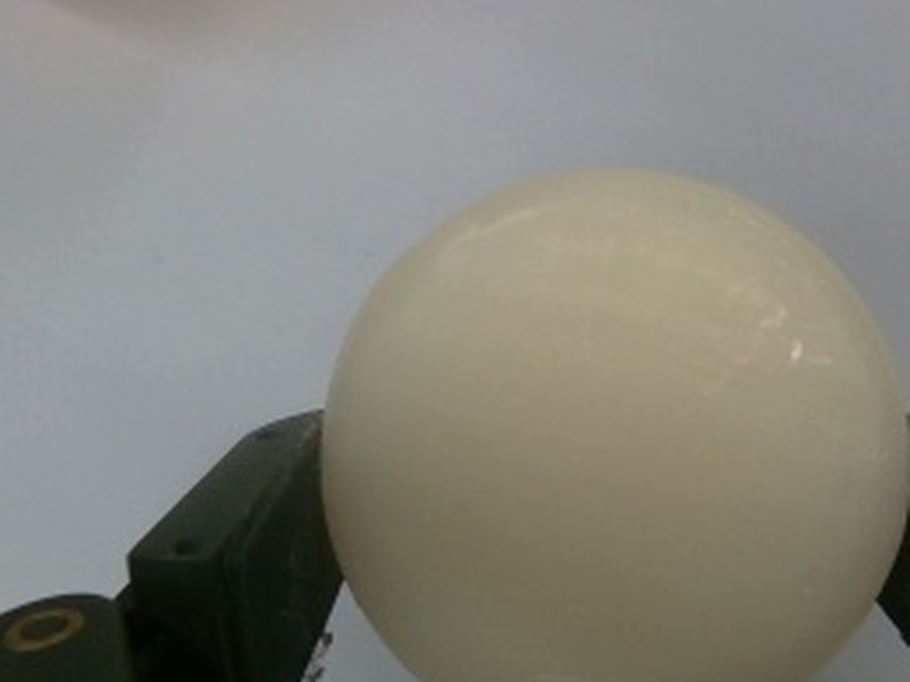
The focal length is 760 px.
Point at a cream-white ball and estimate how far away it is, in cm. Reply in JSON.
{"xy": [617, 445], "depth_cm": 7.7}
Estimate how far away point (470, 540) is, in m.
0.081
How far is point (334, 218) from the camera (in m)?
0.148
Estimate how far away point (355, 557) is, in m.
0.088
